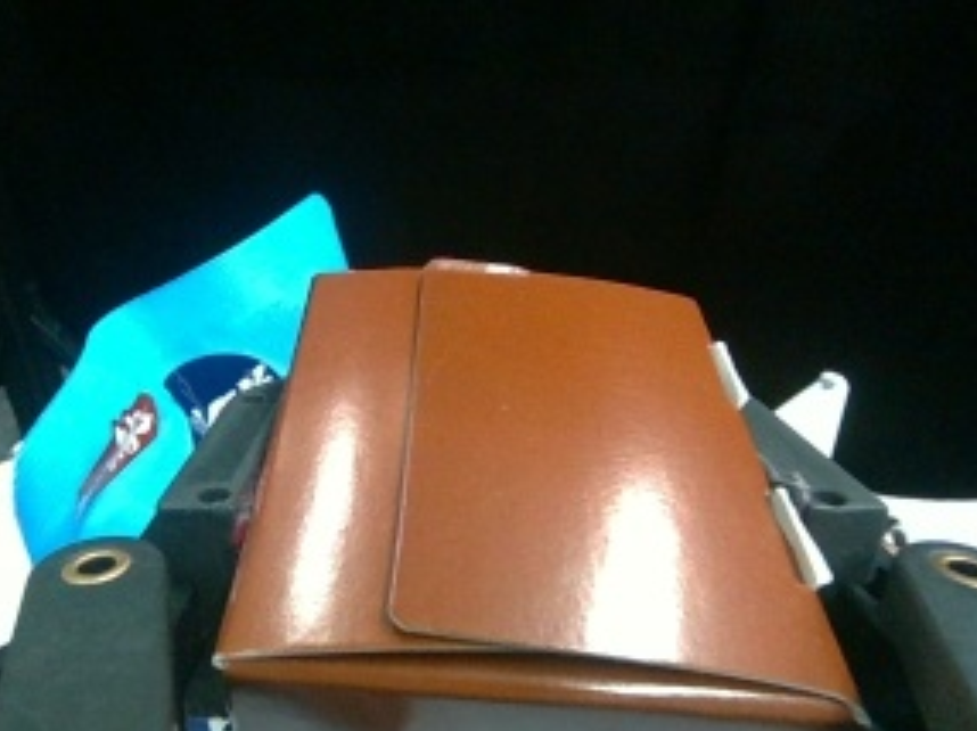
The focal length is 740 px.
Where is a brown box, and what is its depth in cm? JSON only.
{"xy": [531, 640], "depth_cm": 6.5}
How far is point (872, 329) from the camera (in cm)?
102.1
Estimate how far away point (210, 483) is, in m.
0.082
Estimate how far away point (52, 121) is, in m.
1.149
